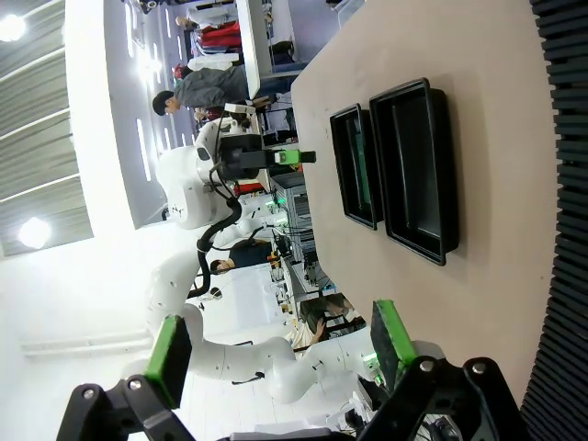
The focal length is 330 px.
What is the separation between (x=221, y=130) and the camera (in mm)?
623

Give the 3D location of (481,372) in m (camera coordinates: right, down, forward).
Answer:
(0.059, 0.045, 0.087)

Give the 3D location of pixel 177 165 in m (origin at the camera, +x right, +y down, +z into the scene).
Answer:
(-0.234, -0.125, 0.620)

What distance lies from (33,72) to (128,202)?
8.481 feet

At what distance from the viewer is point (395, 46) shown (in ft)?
1.160

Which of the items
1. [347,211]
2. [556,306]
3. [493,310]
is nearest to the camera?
[556,306]

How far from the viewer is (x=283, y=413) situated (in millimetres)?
2965

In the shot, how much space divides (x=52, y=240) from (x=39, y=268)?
552 millimetres

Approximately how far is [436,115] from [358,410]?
4.190 feet

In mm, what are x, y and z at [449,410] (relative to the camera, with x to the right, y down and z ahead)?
(50, 59, 89)

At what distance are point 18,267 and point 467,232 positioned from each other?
5815 millimetres

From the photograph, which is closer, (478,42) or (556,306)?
(556,306)

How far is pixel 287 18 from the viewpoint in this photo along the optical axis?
3646mm

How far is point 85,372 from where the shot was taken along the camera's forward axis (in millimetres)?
3984

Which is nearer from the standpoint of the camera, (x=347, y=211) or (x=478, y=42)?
(x=478, y=42)

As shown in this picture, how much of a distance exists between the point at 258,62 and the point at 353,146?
1.438m

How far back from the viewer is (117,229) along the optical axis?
161.98 inches

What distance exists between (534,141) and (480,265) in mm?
145

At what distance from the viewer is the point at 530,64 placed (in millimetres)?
179

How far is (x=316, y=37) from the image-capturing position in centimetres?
275.0

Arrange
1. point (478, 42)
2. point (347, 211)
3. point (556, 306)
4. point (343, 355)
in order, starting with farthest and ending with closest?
point (343, 355) > point (347, 211) > point (478, 42) > point (556, 306)

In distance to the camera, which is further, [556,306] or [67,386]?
[67,386]

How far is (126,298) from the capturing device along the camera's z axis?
4.364 m
